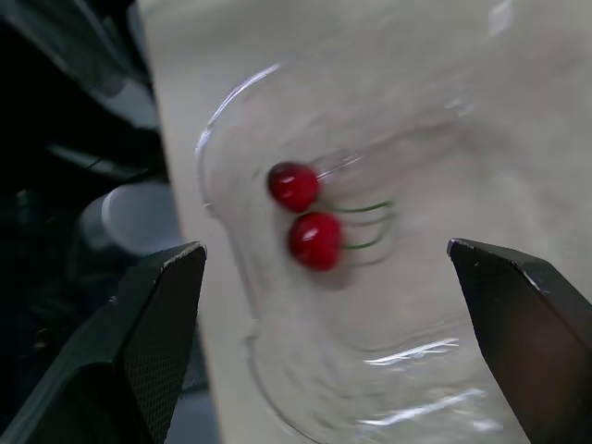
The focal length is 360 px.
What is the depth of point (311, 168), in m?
0.198
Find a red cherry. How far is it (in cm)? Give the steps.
Location: (292, 184)
Opposite edges: (273, 167), (312, 202)
Span in the image = √((312 − 273)² + (202 − 167)²) = 52 px
Actual span ≈ 2.8 cm
Distance from the camera = focal length × actual span ÷ span in the image = 360 × 2.8 ÷ 52 = 19.4 cm
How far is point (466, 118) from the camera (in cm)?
19.4
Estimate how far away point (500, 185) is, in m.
0.185
